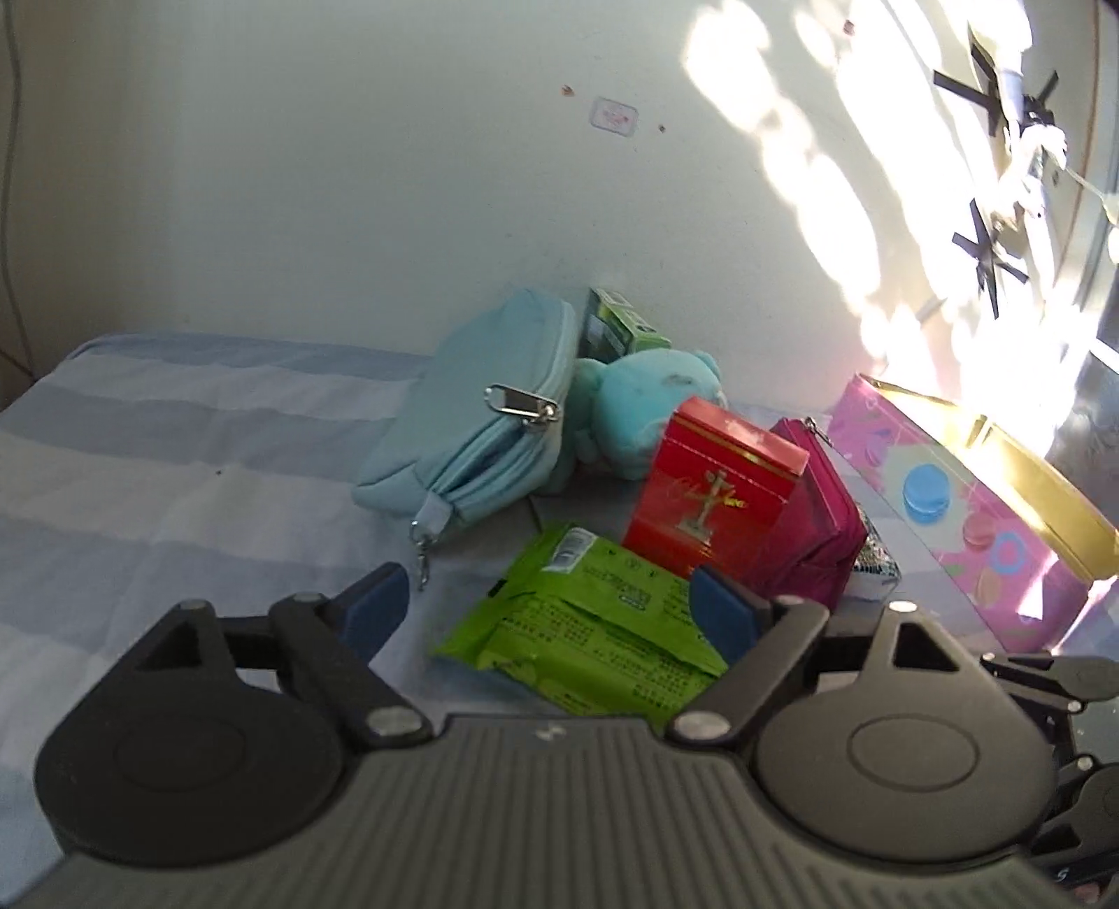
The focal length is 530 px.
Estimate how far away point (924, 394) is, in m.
0.472
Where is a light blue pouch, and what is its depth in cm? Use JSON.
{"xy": [472, 443], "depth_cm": 18.2}
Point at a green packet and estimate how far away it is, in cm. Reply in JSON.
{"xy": [585, 619], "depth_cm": 18.0}
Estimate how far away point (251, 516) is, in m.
0.212
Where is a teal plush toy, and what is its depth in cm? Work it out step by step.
Position in the image: (619, 405)
Endpoints: (621, 358), (638, 479)
Size in pixels = sqrt((638 - 621)^2 + (479 - 358)^2) = 122 px
True size ≈ 6.3 cm
Distance from the camera = focal length * true size / size in pixels = 530 * 6.3 / 122 = 27.4 cm
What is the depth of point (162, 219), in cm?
29.0
